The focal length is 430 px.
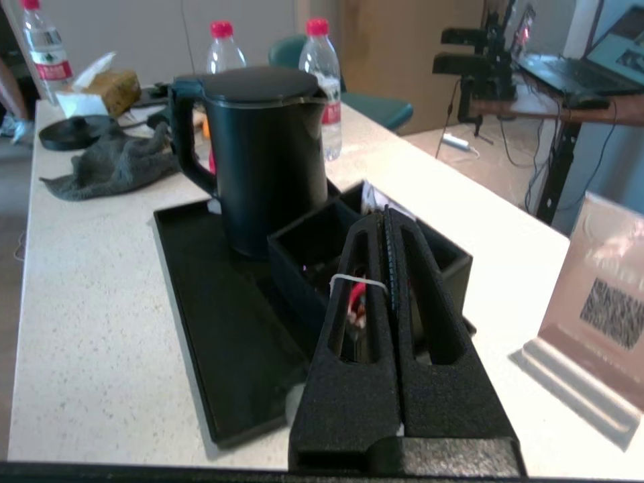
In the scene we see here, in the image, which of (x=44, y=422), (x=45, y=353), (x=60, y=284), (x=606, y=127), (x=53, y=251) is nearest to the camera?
(x=44, y=422)

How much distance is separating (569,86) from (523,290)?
85.7 centimetres

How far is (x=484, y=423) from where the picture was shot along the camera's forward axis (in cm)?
6.7

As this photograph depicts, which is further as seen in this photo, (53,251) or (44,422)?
(53,251)

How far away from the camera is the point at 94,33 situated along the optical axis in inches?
69.64

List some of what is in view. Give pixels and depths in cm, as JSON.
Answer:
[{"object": "QR sign", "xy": [634, 302], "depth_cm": 29.4}, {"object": "matte black kettle", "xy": [265, 154], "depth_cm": 44.6}]

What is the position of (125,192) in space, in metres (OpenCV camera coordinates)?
(-0.293, -0.074, 0.664)

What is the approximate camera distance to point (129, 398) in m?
0.367

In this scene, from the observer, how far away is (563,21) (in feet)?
9.187

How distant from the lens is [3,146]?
3244 mm

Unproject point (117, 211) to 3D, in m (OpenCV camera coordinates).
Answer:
(-0.286, -0.042, 0.621)

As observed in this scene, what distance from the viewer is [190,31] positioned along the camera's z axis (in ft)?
6.259

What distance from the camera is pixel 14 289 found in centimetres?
188.4

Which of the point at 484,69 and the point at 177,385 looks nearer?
the point at 177,385

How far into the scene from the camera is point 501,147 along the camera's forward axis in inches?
95.52

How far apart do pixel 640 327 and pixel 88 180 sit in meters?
0.728

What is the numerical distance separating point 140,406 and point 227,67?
50.1 cm

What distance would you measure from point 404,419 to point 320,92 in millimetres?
425
